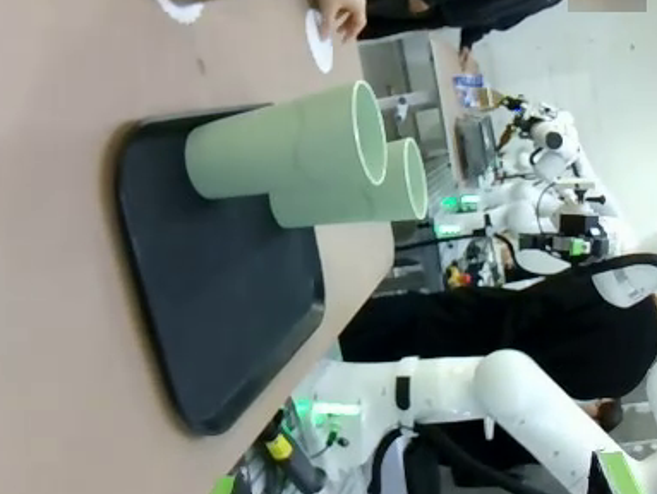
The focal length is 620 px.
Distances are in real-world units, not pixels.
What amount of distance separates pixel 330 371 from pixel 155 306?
0.648 m

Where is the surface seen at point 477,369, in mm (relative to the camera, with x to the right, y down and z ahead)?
(230, 191, 942)

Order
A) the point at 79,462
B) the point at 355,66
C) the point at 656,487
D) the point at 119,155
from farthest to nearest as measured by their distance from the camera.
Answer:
the point at 355,66 > the point at 656,487 > the point at 119,155 > the point at 79,462

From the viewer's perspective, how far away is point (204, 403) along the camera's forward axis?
51.4 centimetres

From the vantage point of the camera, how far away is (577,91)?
4819 mm

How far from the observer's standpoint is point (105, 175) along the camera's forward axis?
43.3 centimetres

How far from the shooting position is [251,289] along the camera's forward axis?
617mm

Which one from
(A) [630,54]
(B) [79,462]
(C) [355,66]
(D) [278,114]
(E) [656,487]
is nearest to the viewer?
(B) [79,462]

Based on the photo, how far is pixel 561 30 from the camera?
478.1cm

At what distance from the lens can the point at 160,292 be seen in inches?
18.74

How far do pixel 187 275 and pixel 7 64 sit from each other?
9.23 inches

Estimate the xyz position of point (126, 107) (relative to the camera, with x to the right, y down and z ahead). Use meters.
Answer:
(-0.158, -0.108, 0.462)

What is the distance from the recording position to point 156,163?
0.493 m

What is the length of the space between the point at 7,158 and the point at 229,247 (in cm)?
27.1

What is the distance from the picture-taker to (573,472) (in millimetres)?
881

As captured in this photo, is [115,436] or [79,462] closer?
[79,462]

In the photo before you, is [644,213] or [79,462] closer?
[79,462]

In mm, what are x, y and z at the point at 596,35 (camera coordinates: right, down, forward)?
(2188, -1777, 4661)

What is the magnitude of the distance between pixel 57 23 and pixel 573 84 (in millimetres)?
5105

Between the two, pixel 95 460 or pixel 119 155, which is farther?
pixel 119 155

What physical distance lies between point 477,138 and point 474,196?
0.915 feet

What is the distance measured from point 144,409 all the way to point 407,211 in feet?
1.075

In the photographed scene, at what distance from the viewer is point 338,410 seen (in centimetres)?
101.8
